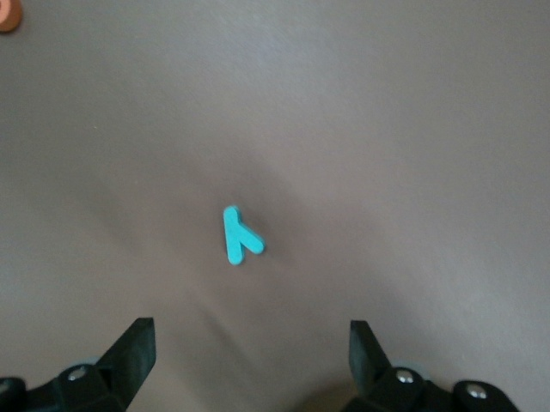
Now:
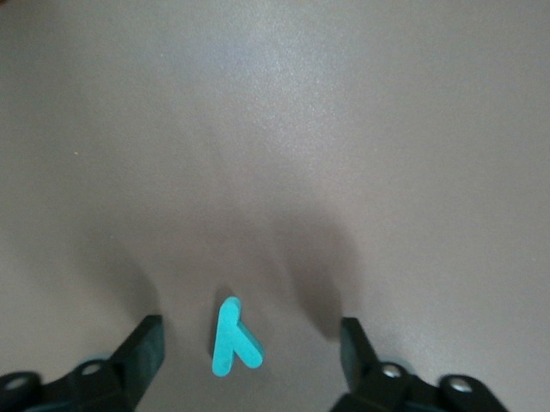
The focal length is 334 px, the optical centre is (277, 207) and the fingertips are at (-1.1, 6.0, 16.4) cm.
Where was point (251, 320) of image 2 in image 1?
[250, 219]
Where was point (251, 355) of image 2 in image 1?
[253, 243]
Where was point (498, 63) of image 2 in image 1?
out of view
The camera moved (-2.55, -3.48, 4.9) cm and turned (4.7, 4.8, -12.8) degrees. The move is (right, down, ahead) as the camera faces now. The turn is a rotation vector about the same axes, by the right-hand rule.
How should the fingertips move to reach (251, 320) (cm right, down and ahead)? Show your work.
In image 1: (250, 219)
Lens distortion: small
Without the rotation = (250, 219) rotated by (-4.7, -4.8, 12.8) degrees = (216, 237)
Shift in y = 237 − 320 = -83 px
Pixels from centre = 237 − 207 = 30 px
Depth = (focal length × move down − pixels from centre × move ahead) ÷ shift = (334 × (-3.48) − 30 × 4.9) ÷ (-83) = (-1162.32 − 147) ÷ (-83) = -1309.32 ÷ (-83) = 15.8 cm
Right of the camera = (x − centre x) × depth ÷ focal length = (251 − 277) × 15.8 ÷ 334 = -1.2 cm
Down from the camera = (y − centre y) × depth ÷ focal length = (320 − 207) × 15.8 ÷ 334 = 5.3 cm
Offset = (right, down, depth) − fingertips = (-1.2, 5.3, 15.8) − (-1.1, 6.0, 16.4) = (-0.1, -0.7, -0.6) cm
Between the fingers? yes
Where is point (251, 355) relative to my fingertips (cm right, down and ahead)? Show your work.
In image 1: (253, 243)
Lens distortion: small
Without the rotation = (253, 243) rotated by (-4.7, -4.8, 12.8) degrees = (214, 262)
Shift in y = 262 − 355 = -93 px
Pixels from centre = 262 − 207 = 55 px
Depth = (focal length × move down − pixels from centre × move ahead) ÷ shift = (334 × (-3.48) − 55 × 4.9) ÷ (-93) = (-1162.32 − 269.5) ÷ (-93) = -1431.82 ÷ (-93) = 15.4 cm
Right of the camera = (x − centre x) × depth ÷ focal length = (251 − 277) × 15.4 ÷ 334 = -1.2 cm
Down from the camera = (y − centre y) × depth ÷ focal length = (355 − 207) × 15.4 ÷ 334 = 6.8 cm
Offset = (right, down, depth) − fingertips = (-1.2, 6.8, 15.4) − (-1.1, 6.0, 16.4) = (-0.1, 0.8, -1.0) cm
Between the fingers? yes
